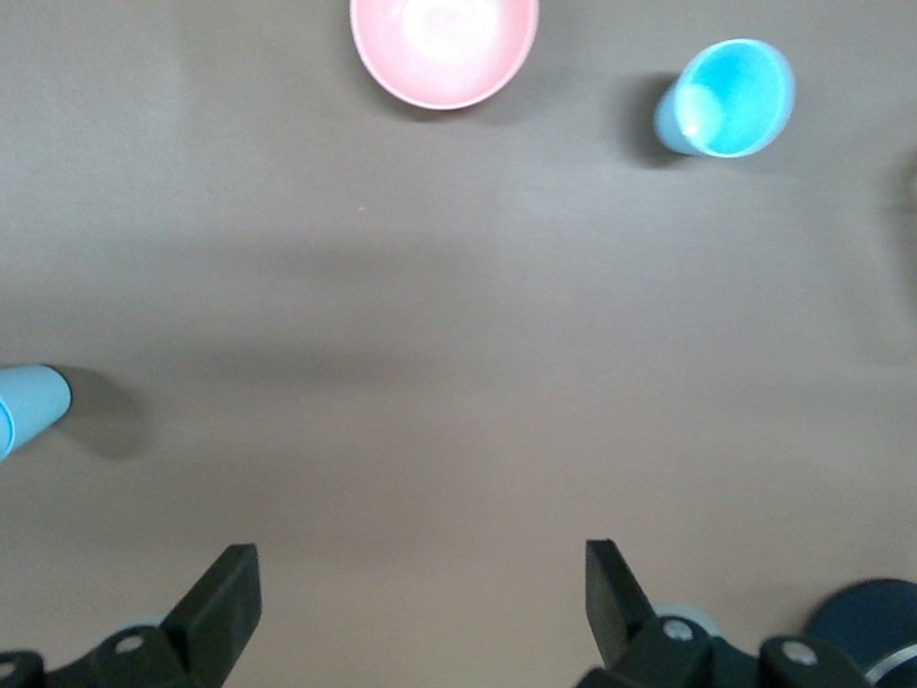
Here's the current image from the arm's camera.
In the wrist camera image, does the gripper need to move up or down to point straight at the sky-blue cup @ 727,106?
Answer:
Up
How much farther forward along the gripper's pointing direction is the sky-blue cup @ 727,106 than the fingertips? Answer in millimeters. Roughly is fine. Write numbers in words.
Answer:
Three hundred seven millimetres
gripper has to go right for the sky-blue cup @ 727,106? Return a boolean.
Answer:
True
